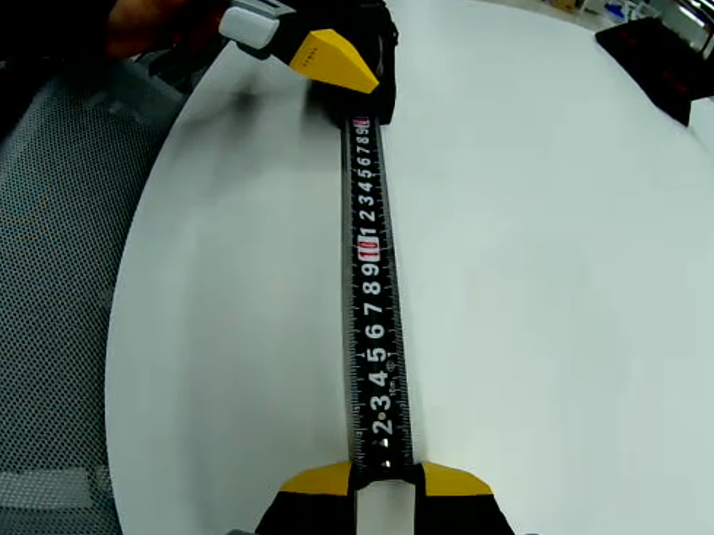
The black tape measure at [381, 430] is how far from the camera? No need to be exact.
11 cm.
need width of the black tape measure at [381, 430]
No need to be exact.
2 cm.
